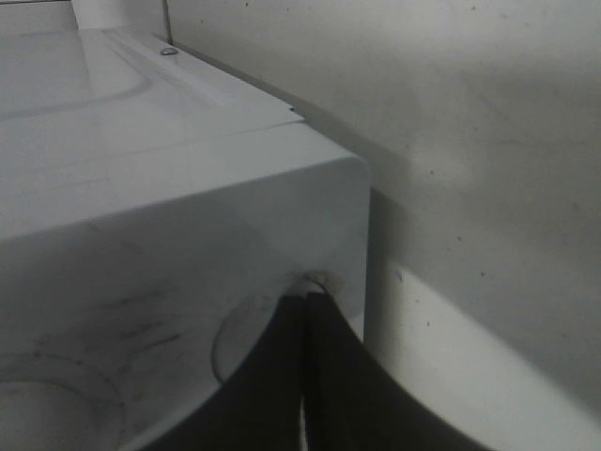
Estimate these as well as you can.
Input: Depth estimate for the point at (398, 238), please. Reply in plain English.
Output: The depth of the point at (398, 238) is 14.5 cm.
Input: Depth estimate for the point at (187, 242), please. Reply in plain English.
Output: The depth of the point at (187, 242) is 10.4 cm.
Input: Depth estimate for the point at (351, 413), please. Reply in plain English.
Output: The depth of the point at (351, 413) is 6.8 cm.
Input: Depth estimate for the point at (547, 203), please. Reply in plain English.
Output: The depth of the point at (547, 203) is 9.8 cm.
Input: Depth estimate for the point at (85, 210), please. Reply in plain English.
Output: The depth of the point at (85, 210) is 9.5 cm.
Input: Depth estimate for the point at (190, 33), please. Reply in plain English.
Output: The depth of the point at (190, 33) is 29.0 cm.
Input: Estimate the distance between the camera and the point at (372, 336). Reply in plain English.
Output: The image puts the point at (372, 336) at a depth of 17.1 cm.
